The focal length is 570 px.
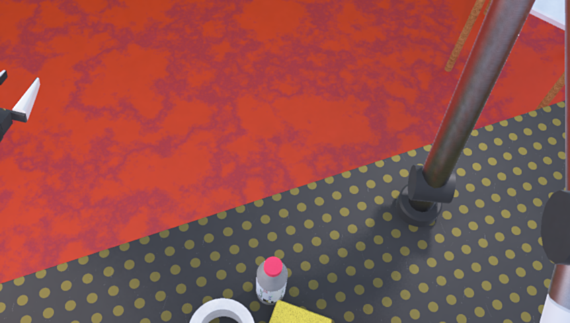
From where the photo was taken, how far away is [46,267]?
71.52 inches

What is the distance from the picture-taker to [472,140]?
1.223 metres

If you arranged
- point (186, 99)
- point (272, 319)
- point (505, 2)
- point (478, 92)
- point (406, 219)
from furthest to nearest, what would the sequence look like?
point (186, 99) → point (406, 219) → point (272, 319) → point (478, 92) → point (505, 2)

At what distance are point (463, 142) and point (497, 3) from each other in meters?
0.257

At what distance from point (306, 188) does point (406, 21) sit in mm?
1507

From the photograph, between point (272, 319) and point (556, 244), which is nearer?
point (556, 244)

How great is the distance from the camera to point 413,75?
7.472 feet

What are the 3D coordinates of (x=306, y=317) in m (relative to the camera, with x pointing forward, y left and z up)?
(0.991, -0.037, -0.272)

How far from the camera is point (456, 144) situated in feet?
3.021

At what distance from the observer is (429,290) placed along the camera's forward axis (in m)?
1.056

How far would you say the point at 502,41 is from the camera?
75.7 centimetres

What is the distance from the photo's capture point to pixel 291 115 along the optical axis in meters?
2.153

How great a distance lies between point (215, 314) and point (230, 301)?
40 millimetres

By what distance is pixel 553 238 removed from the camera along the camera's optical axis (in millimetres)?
509

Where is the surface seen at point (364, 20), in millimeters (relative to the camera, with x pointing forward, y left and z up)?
(2409, -337, 596)

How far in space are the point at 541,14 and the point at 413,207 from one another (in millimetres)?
1115

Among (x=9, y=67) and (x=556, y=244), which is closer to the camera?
(x=556, y=244)
